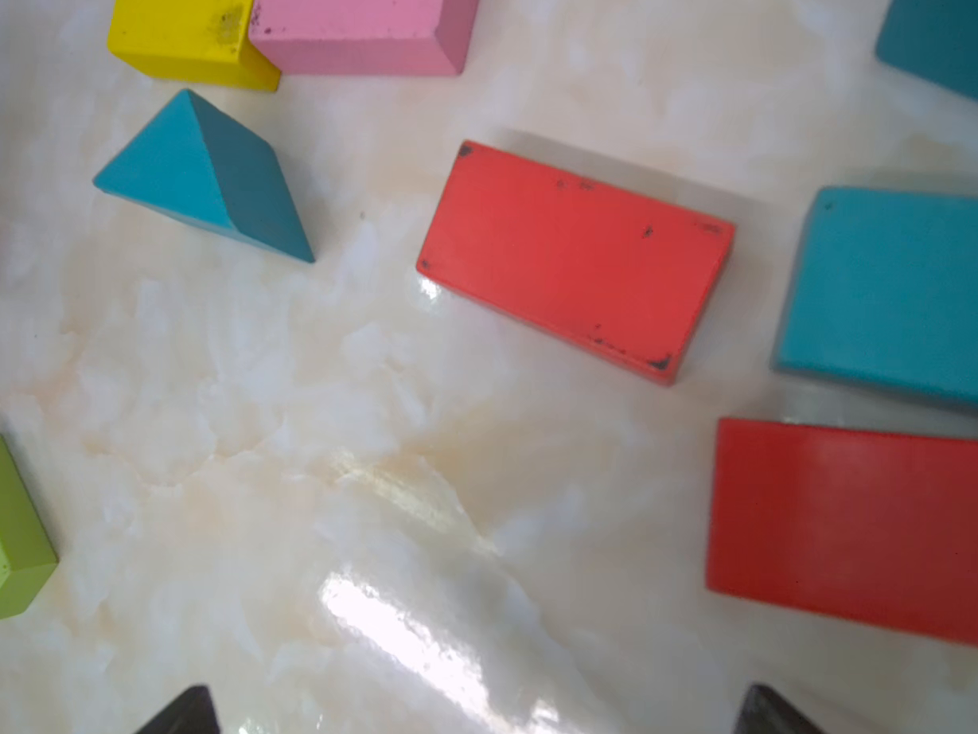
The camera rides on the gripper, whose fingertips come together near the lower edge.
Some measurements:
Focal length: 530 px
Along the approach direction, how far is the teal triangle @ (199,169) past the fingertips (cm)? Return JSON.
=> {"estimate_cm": 7.7}
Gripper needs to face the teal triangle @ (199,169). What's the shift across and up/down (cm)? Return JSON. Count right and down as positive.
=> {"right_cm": -6.8, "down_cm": -8.1}
